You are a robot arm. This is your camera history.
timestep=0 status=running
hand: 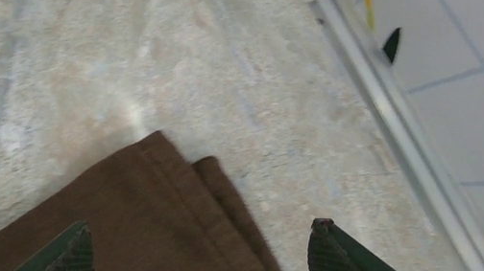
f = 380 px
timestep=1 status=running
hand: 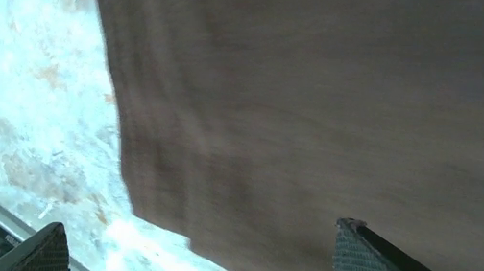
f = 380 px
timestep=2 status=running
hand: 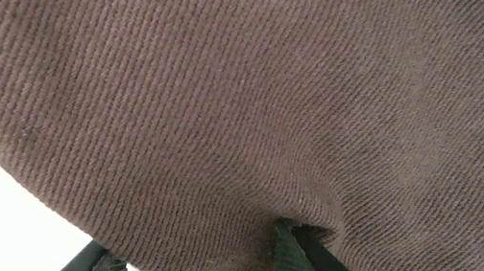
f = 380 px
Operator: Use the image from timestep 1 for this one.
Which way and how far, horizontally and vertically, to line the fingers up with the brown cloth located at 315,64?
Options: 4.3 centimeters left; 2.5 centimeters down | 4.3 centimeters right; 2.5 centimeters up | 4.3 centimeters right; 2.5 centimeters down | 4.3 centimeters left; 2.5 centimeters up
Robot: 4.3 centimeters right; 2.5 centimeters up
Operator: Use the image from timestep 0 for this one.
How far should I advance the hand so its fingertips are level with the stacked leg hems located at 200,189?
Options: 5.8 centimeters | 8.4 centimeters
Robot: 8.4 centimeters
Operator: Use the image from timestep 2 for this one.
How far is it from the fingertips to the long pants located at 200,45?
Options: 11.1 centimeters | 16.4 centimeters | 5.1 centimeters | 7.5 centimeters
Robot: 5.1 centimeters
